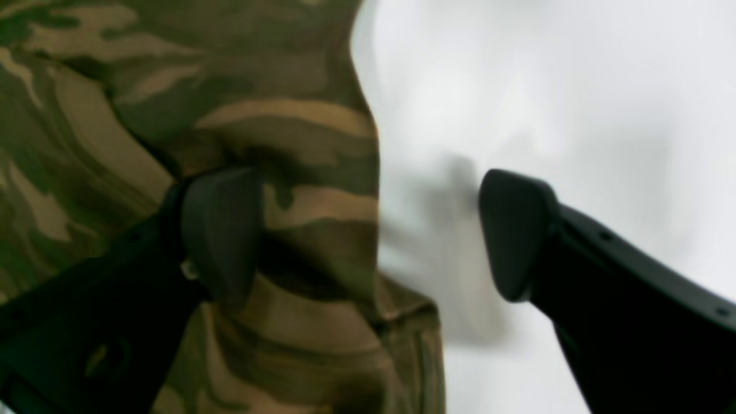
Prompt: Depth check: which is nearer the camera, the surface at <693, 261> or the surface at <536, 253>? Answer in JSON.
Response: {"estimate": "surface at <536, 253>"}

Prompt: What depth does the camera see the surface at <213, 351> at, in centimeters? Answer in JSON.
Response: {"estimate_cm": 10.1}

Prompt: Is the surface at <487, 265> at less than 30 cm from the camera? Answer in JSON.
Response: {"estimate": true}

Prompt: From this vantage point, how far off is the surface at <311, 233>, in centimeters? Answer in JSON.
Response: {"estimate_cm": 9.7}

Prompt: I need to know: is the surface at <722, 108> over 20 cm from the camera? Answer in JSON.
Response: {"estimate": false}

